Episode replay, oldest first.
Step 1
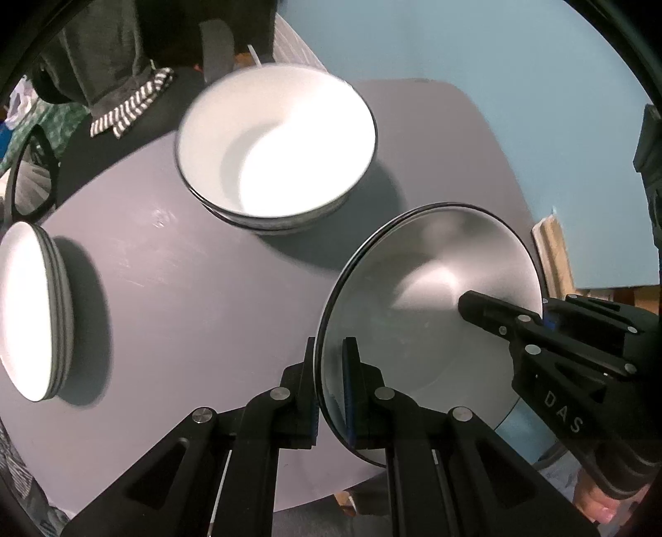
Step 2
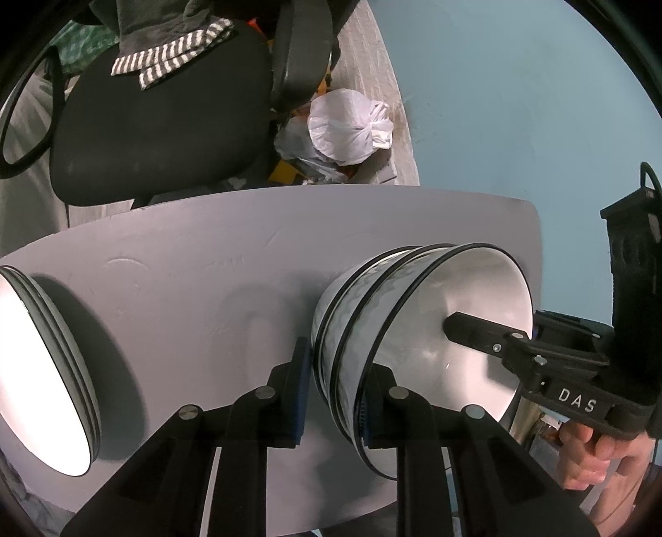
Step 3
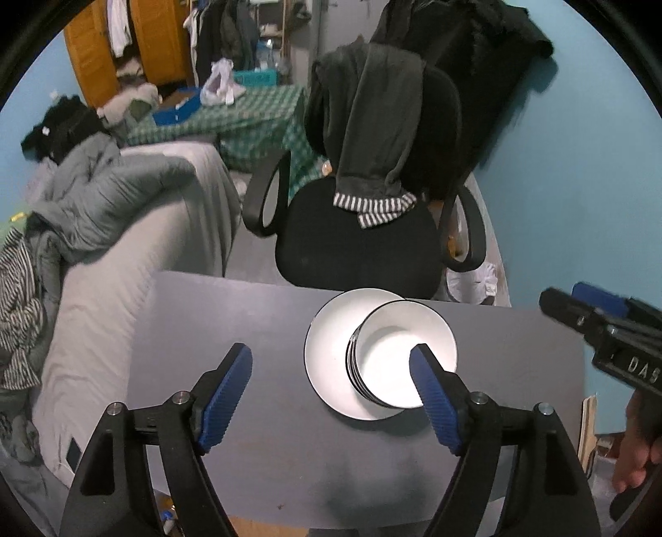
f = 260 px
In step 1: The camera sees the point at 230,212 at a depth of 11.4cm.
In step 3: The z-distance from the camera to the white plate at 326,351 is 33.5cm.
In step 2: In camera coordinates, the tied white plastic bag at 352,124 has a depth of 50.9cm.
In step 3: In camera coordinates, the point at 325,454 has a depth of 29.5cm.
